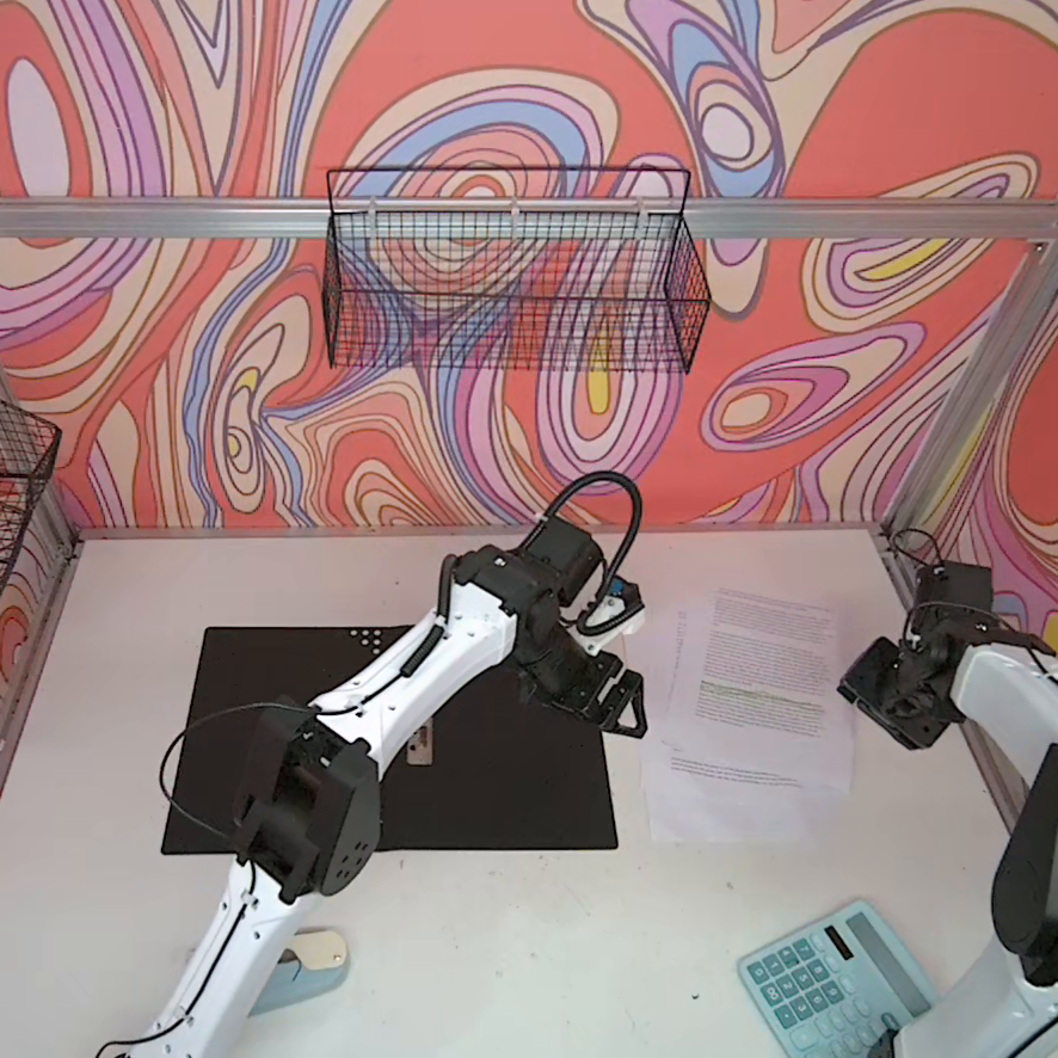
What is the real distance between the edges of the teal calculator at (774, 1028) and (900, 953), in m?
0.139
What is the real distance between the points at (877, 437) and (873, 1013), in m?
0.735
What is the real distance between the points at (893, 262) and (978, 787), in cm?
60.2
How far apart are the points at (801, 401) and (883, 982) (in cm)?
70.0
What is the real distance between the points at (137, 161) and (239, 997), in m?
0.808
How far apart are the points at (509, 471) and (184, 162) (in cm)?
54.5
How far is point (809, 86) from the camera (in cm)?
86.1
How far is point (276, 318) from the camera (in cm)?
103.6
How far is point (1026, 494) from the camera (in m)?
1.038
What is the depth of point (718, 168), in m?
0.923
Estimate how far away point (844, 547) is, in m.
1.251
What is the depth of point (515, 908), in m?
0.896
